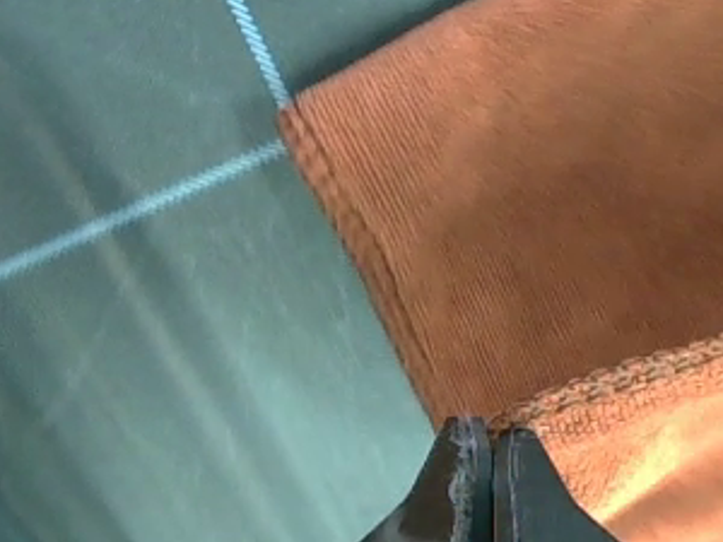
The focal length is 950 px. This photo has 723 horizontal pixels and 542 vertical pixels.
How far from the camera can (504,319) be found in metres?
0.203

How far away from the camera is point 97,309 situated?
22.3 centimetres

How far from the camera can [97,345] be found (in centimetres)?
22.6

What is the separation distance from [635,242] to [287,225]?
7.8cm

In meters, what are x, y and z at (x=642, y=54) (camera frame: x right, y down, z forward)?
(0.060, -0.047, 0.199)

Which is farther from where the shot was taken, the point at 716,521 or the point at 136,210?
the point at 716,521

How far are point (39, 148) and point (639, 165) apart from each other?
127mm

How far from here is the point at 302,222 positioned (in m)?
0.218

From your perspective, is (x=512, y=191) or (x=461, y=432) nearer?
(x=461, y=432)

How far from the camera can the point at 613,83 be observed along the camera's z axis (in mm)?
200

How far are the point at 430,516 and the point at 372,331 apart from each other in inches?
5.06

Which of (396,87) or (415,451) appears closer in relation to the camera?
(396,87)

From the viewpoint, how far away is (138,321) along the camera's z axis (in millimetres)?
224

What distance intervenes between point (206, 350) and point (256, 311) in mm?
15

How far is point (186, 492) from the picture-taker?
0.240 meters

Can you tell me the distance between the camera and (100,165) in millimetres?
213

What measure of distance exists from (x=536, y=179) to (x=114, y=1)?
9.2 centimetres

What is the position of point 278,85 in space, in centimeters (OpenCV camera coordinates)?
(-1.7, -3.9, 20.8)

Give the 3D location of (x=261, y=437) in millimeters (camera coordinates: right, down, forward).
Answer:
(-24, 41, 236)

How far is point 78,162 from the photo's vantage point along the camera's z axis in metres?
0.212

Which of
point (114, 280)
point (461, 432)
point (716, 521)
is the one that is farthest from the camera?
point (716, 521)

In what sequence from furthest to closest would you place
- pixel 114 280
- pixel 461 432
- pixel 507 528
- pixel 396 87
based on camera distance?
pixel 114 280 → pixel 396 87 → pixel 461 432 → pixel 507 528
